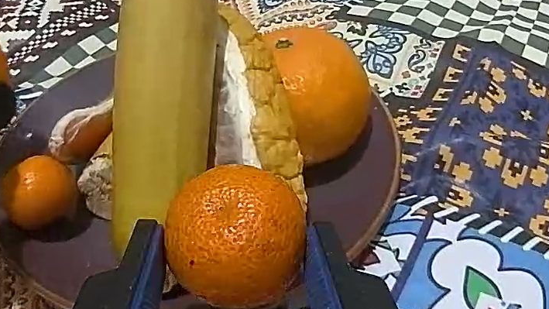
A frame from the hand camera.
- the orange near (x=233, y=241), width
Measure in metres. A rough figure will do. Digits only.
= 0.03
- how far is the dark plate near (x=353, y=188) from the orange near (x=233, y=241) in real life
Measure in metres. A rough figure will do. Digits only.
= 0.10
